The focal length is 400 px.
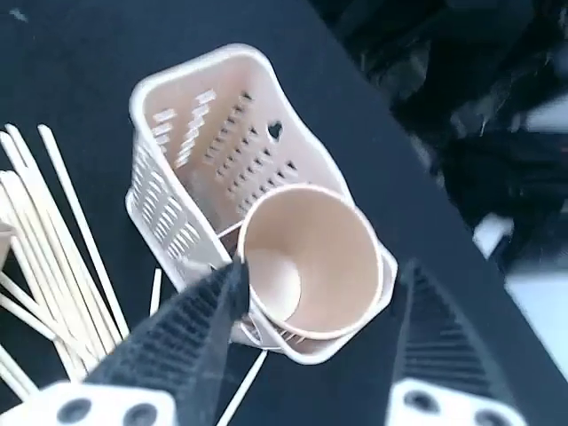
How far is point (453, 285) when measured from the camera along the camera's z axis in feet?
1.335

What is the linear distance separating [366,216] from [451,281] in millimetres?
112

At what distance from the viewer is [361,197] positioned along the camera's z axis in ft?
1.285

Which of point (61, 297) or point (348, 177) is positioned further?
point (348, 177)

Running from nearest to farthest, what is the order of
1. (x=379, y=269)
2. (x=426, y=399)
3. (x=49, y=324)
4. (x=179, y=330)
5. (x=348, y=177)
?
(x=426, y=399) → (x=179, y=330) → (x=379, y=269) → (x=49, y=324) → (x=348, y=177)

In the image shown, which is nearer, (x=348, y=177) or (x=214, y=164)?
(x=214, y=164)

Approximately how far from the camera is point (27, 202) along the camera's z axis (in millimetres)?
285

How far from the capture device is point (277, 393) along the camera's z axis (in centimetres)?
32.2

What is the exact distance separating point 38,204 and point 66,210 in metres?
0.018

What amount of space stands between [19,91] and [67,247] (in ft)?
0.403

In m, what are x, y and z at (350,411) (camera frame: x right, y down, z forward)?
(0.060, 0.172, 0.341)

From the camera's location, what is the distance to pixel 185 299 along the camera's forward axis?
0.106 metres

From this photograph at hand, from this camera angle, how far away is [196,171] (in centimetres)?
32.9

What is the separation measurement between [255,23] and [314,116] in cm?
10.7

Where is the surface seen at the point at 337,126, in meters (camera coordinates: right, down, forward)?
(0.058, -0.081, 0.401)

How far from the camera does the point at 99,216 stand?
0.303 m

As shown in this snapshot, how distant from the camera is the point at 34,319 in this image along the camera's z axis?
27.5 cm

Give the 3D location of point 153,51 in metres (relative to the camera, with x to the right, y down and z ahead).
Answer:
(-0.108, -0.134, 0.348)

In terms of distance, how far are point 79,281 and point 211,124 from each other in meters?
0.146

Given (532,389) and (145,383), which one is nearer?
(145,383)

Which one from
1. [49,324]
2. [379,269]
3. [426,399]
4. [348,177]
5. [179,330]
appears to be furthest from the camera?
[348,177]

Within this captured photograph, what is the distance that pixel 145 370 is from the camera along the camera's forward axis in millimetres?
85

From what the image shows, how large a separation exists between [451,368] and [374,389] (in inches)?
11.93
